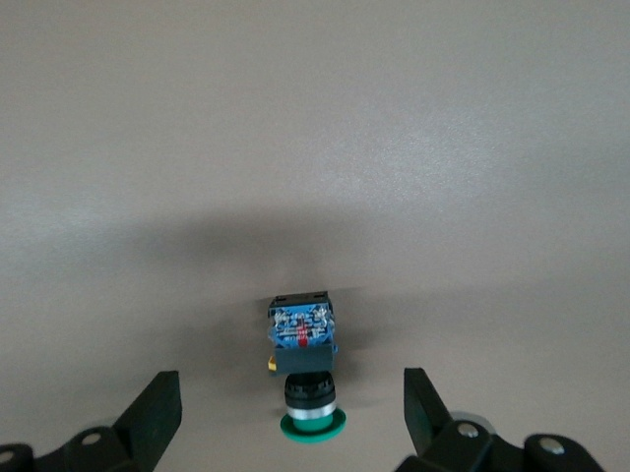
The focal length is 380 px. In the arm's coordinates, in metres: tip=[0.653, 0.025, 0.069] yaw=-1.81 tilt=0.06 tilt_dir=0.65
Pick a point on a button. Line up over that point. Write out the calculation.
Button: pixel (305, 369)
Where the gripper would land: (299, 343)
Gap right in the image ≈ 0.003 m
Gap up in the image ≈ -0.015 m
Image right, in the arm's axes = (cos(yaw), sin(yaw)) = (cos(-1.81), sin(-1.81)) = (-0.237, -0.972)
Image up, in the arm's axes = (-sin(yaw), cos(yaw)) = (0.972, -0.237)
Move = gap right × image right + gap up × image up = 0.003 × (-0.237, -0.972) + (-0.015) × (0.972, -0.237) = (-0.015, 0.001) m
New position = tip + move = (0.653, 0.025) + (-0.015, 0.001) = (0.638, 0.026) m
Distance to move = √((-0.015)² + 0.001²) = 0.015 m
Lined up before moving (within 0.02 m)? 0.015 < 0.02, so yes
